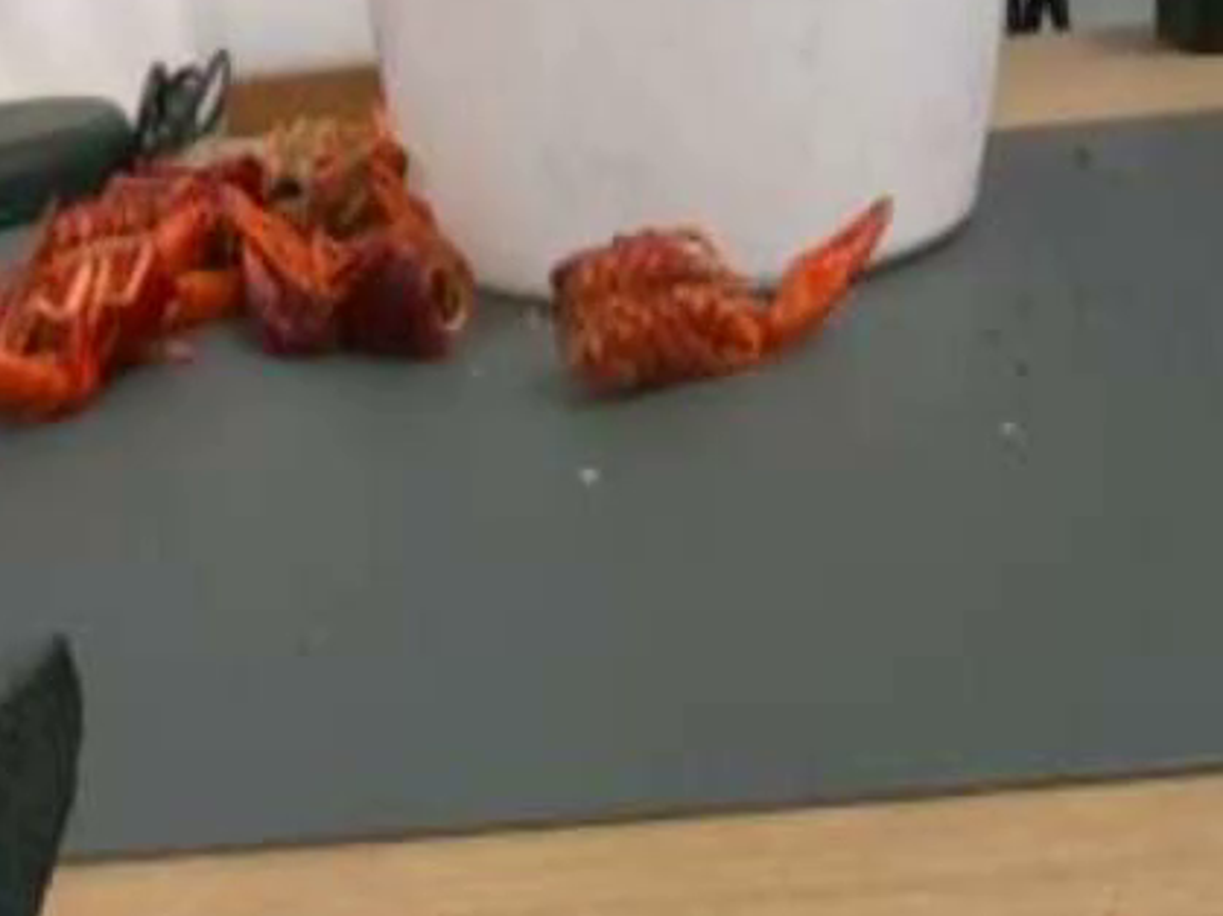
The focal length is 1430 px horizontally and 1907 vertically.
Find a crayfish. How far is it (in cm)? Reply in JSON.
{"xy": [109, 293], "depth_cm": 38.9}
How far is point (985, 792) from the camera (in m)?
0.20
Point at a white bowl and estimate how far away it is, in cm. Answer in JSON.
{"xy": [704, 53], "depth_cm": 36.9}
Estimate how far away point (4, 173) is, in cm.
59.9
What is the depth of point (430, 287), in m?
0.39
